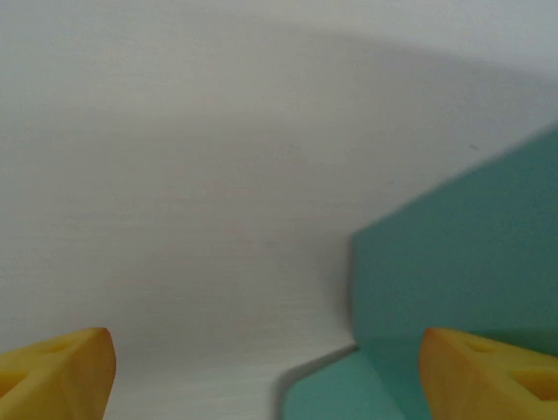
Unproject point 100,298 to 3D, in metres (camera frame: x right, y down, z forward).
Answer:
(-0.058, 0.029, 0.123)

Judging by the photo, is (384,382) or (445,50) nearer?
(384,382)

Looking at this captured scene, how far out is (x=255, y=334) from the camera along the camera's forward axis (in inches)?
5.37

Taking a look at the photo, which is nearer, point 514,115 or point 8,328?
point 8,328

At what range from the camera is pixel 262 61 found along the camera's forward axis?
0.507 feet

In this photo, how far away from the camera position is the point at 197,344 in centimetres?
13.0

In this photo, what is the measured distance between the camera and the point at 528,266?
8.2cm

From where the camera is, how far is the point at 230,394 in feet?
0.428

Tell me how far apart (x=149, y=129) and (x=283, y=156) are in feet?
0.169

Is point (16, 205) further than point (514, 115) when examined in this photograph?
No

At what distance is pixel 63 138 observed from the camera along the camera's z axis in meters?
0.127

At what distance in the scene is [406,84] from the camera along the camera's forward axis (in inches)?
6.89

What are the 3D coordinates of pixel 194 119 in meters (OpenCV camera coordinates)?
(-0.032, -0.034, 0.142)

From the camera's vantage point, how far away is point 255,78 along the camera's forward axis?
0.152 m

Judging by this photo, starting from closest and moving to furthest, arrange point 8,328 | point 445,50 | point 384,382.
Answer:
point 8,328, point 384,382, point 445,50

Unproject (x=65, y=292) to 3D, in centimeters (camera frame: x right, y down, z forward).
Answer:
(-6.8, 2.6, 12.0)

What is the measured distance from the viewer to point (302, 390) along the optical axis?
13.7cm

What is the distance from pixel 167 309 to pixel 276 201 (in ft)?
0.181

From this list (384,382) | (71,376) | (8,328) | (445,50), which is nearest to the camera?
(71,376)

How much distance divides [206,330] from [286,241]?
0.043 metres

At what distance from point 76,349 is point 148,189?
0.066 metres
